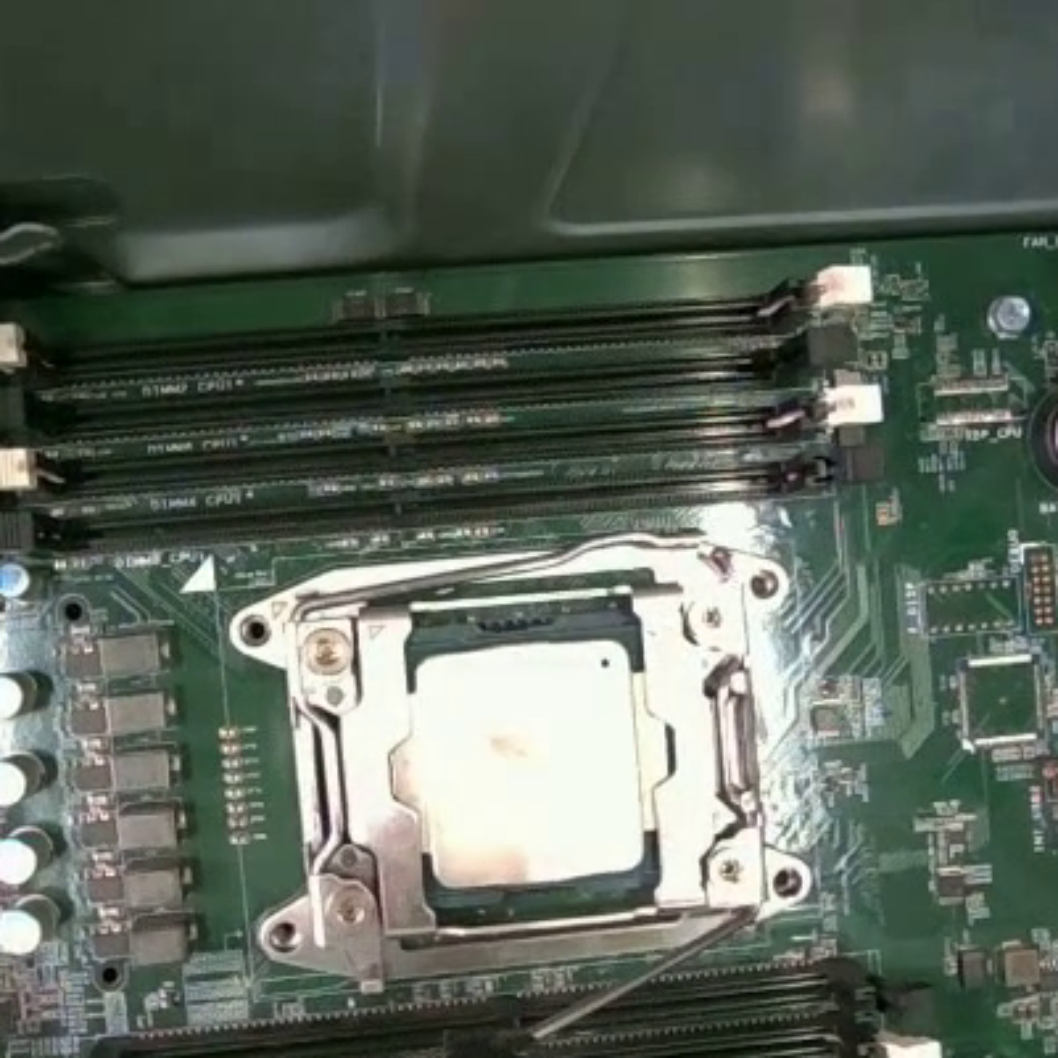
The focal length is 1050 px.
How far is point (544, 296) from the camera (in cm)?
19.1
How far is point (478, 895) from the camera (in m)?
0.189
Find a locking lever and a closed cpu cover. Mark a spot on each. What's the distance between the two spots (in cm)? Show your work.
Locking lever: at (634, 985), depth ≈ 19.3 cm
Closed cpu cover: at (370, 795), depth ≈ 18.5 cm
Offset in the image plane ≈ 6.1 cm
Depth offset = 19.3 - 18.5 = 0.8 cm
Total distance = √(offset in the image plane² + depth offset²) = √(6.1² + 0.8²) = 6.2 cm
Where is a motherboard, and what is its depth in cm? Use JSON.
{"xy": [1006, 922], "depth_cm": 19.9}
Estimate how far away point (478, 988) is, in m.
0.192
